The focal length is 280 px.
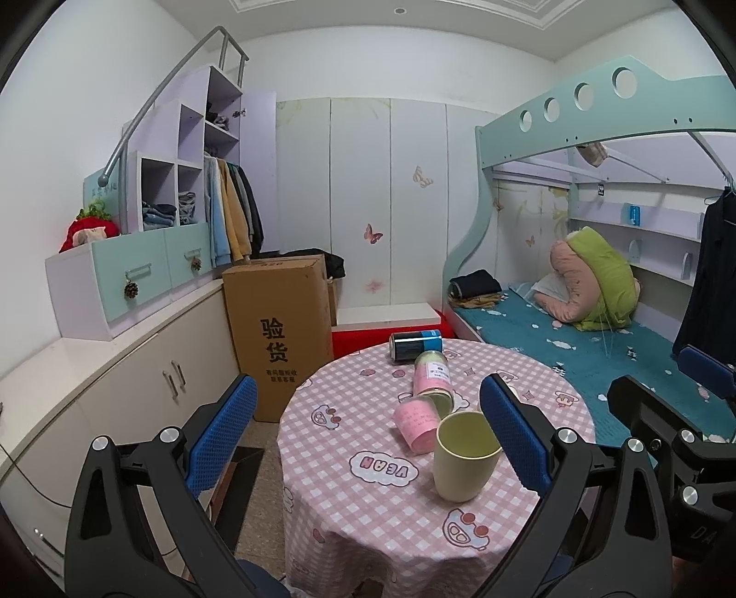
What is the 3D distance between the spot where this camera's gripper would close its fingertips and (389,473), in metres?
0.289

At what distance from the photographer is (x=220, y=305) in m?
1.147

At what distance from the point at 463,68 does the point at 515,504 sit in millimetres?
2408

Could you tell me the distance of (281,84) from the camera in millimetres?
1489

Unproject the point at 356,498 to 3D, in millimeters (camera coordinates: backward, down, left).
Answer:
(-289, 256, 15)

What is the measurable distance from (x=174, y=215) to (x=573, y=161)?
2.691 meters

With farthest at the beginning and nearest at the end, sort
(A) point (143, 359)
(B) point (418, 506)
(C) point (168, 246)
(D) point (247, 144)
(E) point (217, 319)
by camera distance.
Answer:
(D) point (247, 144), (E) point (217, 319), (C) point (168, 246), (A) point (143, 359), (B) point (418, 506)

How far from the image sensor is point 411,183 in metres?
1.758

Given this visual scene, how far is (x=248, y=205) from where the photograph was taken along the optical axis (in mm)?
1484

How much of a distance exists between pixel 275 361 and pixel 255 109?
1.579 metres

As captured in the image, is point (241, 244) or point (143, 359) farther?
point (241, 244)

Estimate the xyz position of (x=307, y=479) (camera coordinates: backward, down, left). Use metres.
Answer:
(-0.318, 0.249, 0.084)

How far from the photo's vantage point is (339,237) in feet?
6.003

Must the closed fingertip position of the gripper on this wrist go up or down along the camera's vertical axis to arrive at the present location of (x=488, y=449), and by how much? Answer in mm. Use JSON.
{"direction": "down", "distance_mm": 148}

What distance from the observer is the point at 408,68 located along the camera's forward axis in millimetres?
1515

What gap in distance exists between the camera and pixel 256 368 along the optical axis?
50.23 inches

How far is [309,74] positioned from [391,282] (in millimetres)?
1612

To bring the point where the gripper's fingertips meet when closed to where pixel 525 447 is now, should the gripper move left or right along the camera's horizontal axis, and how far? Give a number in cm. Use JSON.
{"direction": "right", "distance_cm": 4.9}

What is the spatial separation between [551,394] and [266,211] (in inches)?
68.85

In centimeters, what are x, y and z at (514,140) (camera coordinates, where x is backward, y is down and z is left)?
(-123.7, -85.6, -80.1)

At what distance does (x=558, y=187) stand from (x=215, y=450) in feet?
8.212

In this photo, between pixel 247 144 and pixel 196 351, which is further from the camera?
pixel 247 144

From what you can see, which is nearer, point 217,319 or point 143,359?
point 143,359

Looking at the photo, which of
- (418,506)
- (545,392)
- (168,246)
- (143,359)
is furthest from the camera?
(168,246)

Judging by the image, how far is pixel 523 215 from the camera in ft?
6.031

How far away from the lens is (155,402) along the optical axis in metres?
0.616

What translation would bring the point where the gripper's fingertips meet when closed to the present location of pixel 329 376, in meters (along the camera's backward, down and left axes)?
(-0.451, 0.137, 0.083)
